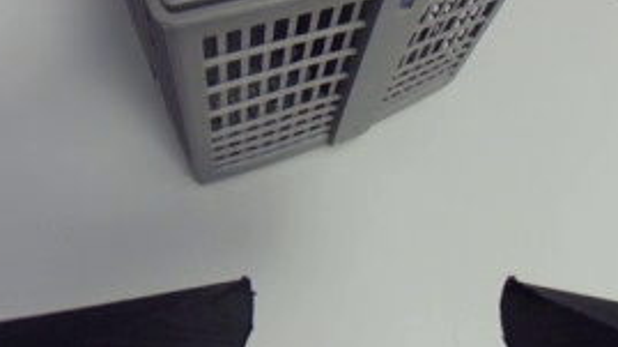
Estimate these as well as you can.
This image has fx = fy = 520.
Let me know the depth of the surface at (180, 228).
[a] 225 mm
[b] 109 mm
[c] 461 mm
a
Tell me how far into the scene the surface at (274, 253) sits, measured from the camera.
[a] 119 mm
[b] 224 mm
b
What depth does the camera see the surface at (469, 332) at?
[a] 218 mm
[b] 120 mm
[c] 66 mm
a
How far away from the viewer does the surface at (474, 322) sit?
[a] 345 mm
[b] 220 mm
b
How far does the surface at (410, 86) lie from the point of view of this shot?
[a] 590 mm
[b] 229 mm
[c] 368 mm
b
